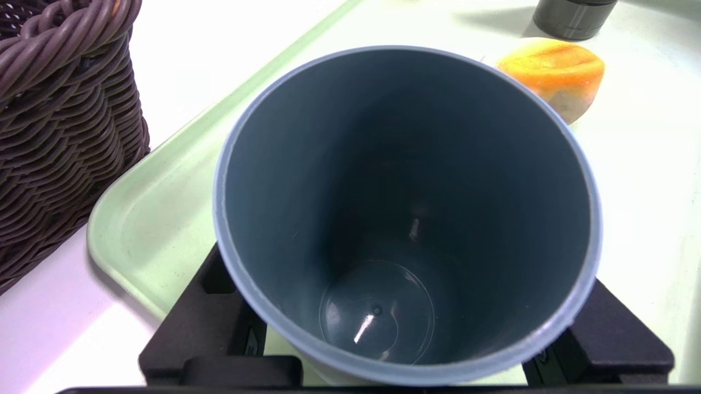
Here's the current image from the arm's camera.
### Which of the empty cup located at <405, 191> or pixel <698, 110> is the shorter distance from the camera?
the empty cup located at <405, 191>

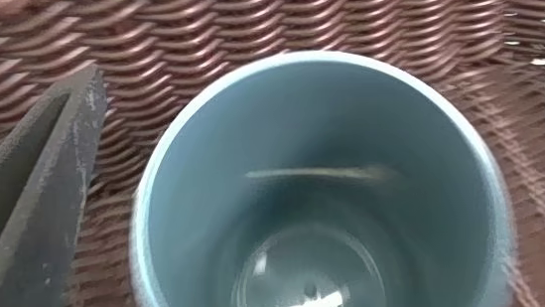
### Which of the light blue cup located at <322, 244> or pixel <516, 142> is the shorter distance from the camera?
the light blue cup located at <322, 244>

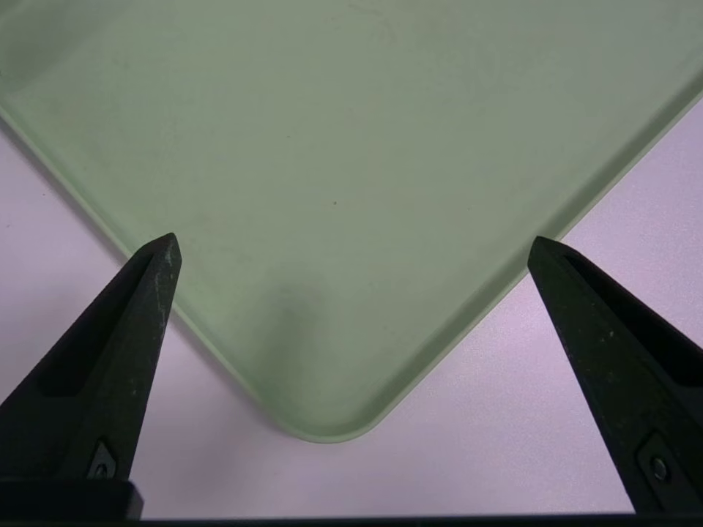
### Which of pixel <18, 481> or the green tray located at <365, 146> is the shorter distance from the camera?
pixel <18, 481>

